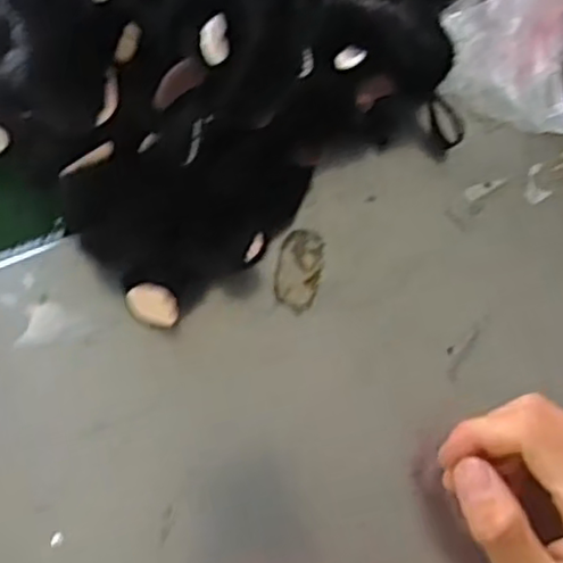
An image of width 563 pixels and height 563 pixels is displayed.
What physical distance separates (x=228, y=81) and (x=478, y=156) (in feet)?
0.516

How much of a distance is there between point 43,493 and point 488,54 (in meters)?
0.313

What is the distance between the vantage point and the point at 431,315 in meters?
0.388

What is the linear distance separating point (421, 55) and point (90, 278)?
203 mm

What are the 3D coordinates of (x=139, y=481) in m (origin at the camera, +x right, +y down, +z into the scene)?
(-0.067, 0.093, 0.357)

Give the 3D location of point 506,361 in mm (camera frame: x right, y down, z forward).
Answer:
(110, 39, 382)

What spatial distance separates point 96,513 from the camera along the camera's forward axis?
0.351 metres

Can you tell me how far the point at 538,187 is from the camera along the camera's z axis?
40.9 centimetres

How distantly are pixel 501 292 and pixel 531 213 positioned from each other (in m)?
0.048

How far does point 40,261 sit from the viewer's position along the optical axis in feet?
1.241

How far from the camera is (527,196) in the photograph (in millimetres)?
409

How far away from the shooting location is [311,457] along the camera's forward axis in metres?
0.365

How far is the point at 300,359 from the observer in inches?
14.75

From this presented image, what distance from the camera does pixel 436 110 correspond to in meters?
0.401

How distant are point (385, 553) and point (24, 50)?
274 mm

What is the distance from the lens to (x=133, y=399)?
368 millimetres

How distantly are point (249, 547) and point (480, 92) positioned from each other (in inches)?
10.25

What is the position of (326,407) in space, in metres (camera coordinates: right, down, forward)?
(0.021, 0.060, 0.371)
